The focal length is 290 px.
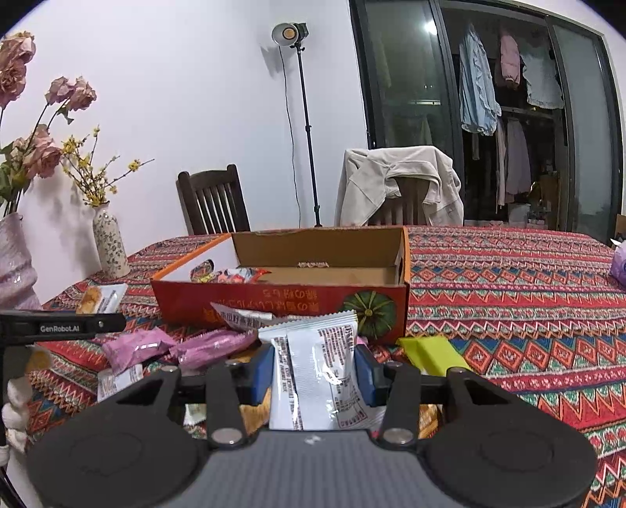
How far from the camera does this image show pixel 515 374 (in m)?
0.214

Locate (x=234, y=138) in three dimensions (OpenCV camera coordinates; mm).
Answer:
(-399, -722, 1287)

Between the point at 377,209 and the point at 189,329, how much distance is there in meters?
1.057

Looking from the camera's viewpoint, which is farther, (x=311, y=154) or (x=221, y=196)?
(x=311, y=154)

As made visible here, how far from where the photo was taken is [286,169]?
1818mm

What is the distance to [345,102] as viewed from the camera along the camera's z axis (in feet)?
5.571

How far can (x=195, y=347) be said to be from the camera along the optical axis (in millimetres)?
266

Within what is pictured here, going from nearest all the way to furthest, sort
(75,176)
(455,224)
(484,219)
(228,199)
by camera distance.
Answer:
(75,176), (455,224), (228,199), (484,219)

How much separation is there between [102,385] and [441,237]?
0.676m

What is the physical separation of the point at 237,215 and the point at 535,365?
4.245 ft

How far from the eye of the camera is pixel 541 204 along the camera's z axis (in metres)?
2.823

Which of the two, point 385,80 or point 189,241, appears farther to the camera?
point 385,80

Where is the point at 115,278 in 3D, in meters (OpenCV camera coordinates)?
(-0.487, -0.012, 0.595)

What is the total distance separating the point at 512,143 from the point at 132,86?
3.372 metres

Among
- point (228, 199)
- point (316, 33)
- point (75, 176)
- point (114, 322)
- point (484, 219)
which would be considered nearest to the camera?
point (114, 322)

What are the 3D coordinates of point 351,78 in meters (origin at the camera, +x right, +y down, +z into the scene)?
(0.260, -1.409, 1.632)

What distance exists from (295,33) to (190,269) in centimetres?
184.9

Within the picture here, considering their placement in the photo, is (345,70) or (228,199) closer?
(228,199)

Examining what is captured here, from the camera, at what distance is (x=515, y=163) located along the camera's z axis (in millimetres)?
2443

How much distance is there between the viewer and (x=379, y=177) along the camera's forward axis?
1191mm

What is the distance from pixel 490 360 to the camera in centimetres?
23.9

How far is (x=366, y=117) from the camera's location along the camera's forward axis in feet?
5.783

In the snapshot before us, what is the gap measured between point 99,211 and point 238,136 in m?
0.973
